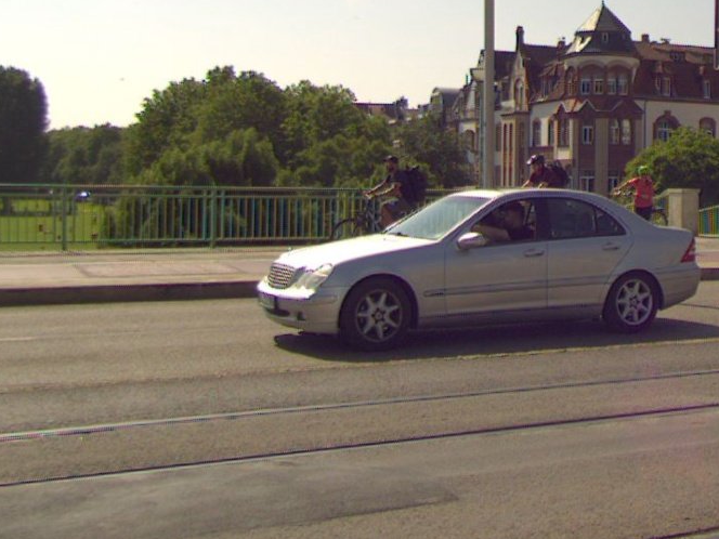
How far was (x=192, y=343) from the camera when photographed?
9530 mm

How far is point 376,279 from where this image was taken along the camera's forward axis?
9.76 metres

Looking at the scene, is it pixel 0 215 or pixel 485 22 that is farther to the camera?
pixel 0 215

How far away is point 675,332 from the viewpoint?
9.12 m

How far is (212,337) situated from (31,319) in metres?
2.26

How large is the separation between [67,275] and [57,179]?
5.19m

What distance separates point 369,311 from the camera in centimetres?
985

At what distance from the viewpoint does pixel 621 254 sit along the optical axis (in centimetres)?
1031

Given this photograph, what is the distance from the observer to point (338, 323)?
35.0ft

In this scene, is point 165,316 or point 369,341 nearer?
point 369,341

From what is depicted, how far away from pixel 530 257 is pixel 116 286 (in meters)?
6.15

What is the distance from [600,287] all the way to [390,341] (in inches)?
87.4

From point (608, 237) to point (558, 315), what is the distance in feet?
3.85

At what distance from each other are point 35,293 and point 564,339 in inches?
290

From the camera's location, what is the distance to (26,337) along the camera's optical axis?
33.5ft

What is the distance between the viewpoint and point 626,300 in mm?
10442

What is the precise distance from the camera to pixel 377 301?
32.1ft

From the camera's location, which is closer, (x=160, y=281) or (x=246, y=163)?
(x=160, y=281)

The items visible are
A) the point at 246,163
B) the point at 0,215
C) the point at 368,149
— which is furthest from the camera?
the point at 368,149

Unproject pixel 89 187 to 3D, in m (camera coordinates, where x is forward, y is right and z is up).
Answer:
(19.06, -4.42, 1.36)

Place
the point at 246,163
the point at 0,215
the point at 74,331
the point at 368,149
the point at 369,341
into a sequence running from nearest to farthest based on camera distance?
1. the point at 369,341
2. the point at 74,331
3. the point at 0,215
4. the point at 246,163
5. the point at 368,149

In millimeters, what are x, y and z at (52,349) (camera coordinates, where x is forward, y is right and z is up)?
(9471, -2446, -595)

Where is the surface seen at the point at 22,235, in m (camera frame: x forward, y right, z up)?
(18.74, -5.36, 0.59)
